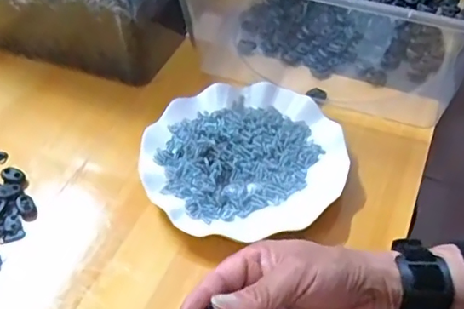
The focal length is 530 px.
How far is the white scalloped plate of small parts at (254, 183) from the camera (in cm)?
49.0
